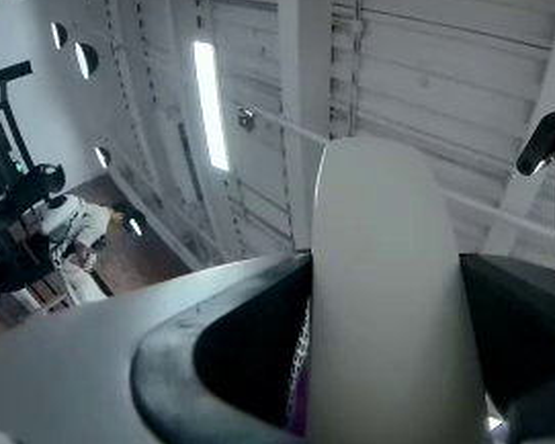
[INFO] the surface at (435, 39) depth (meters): 1.4
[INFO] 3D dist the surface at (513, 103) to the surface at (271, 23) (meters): 2.1
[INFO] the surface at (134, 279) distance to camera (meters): 6.4
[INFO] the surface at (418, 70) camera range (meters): 1.7
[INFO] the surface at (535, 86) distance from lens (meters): 1.2
